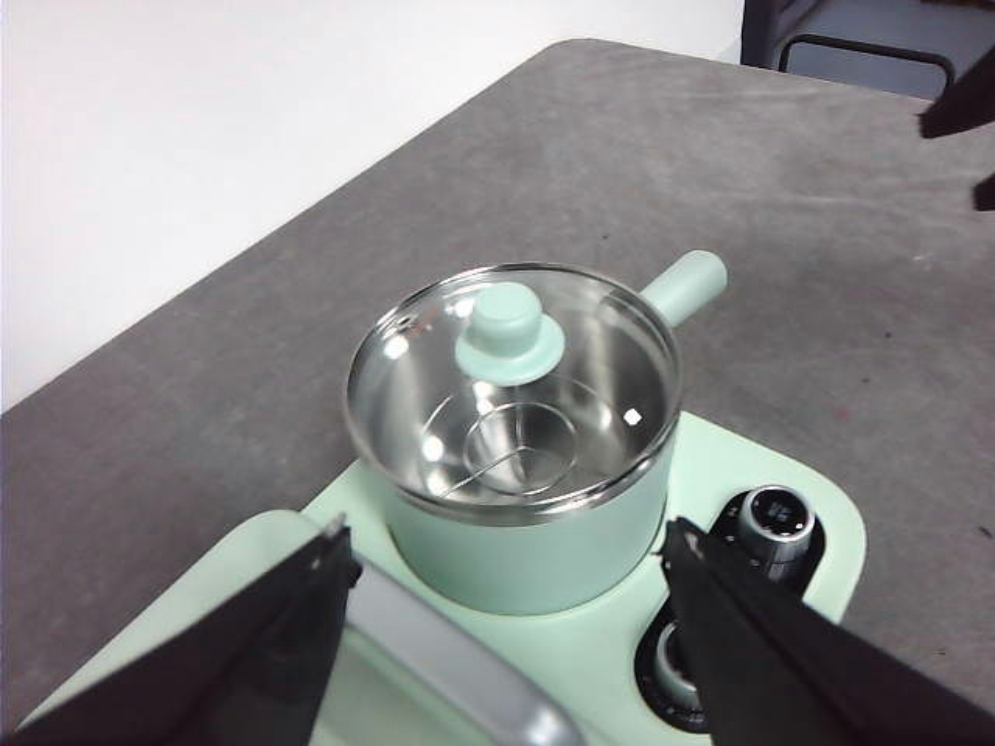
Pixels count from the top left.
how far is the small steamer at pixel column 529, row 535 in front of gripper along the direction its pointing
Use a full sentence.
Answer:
Only counting the approach direction, the small steamer at pixel column 529, row 535 is forward of the fingertip plane by 0.142 m.
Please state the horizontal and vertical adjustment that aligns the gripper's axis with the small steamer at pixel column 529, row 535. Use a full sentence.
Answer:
The sideways and vertical offset from the gripper's axis to the small steamer at pixel column 529, row 535 is 0.007 m right and 0.092 m down.
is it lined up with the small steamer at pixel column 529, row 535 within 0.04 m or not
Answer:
No.
